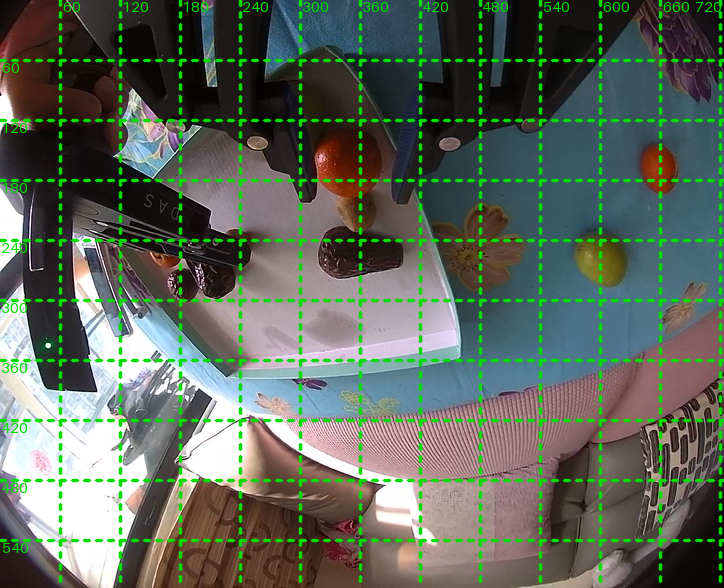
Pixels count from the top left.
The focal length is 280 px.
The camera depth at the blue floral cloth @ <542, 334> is 215 mm.
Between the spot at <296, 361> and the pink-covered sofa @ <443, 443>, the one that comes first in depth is the spot at <296, 361>.
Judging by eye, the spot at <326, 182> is 142 mm from the camera.
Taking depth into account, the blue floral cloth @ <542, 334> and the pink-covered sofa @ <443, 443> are 278 mm apart.
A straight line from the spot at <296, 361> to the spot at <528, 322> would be 239 mm long.
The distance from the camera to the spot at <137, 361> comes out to 1030 mm.
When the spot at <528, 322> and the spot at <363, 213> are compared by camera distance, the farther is the spot at <528, 322>.
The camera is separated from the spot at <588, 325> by 195 mm.
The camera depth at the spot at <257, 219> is 204 mm.
